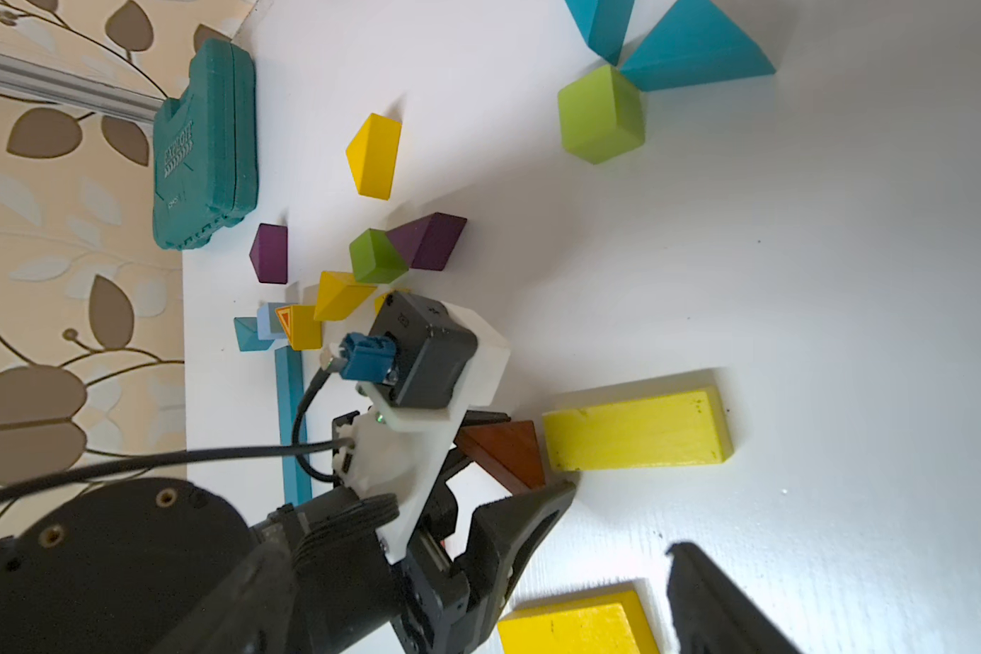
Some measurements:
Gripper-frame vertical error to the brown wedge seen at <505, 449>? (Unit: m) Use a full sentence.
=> In the gripper's frame, the vertical correction needed to align with the brown wedge seen at <505, 449> is 0.096 m down.
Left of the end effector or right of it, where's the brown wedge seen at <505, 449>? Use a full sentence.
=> Relative to the gripper, the brown wedge seen at <505, 449> is on the right.
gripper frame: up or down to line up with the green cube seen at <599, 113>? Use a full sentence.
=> In the gripper frame, the vertical direction toward the green cube seen at <599, 113> is up.
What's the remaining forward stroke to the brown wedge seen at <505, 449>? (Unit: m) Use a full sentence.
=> The fingertips would draw level with the brown wedge seen at <505, 449> after a forward move of 0.137 m.
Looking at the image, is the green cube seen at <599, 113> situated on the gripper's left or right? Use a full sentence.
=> From the hand's current position, the green cube seen at <599, 113> is to the right.
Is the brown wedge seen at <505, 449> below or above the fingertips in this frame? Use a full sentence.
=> In the frame, the brown wedge seen at <505, 449> is above the fingertips.
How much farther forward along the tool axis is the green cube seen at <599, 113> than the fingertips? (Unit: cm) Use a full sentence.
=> To be level with the green cube seen at <599, 113>, the gripper must still advance 17.2 cm.
